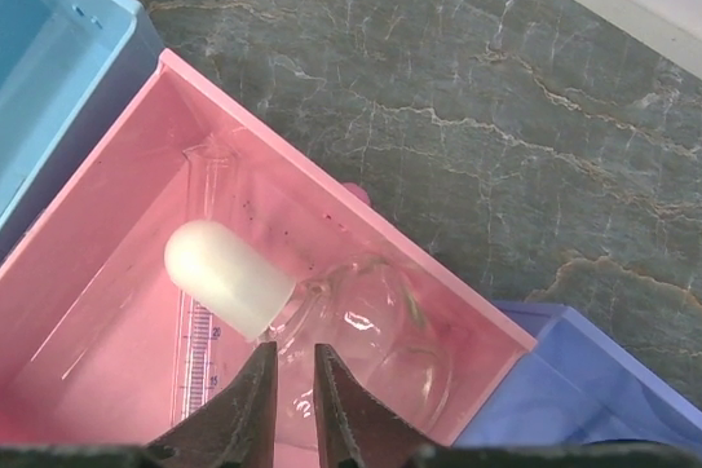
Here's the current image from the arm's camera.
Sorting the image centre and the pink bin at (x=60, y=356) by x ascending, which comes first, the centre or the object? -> the object
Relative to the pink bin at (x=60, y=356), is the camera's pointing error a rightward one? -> yes
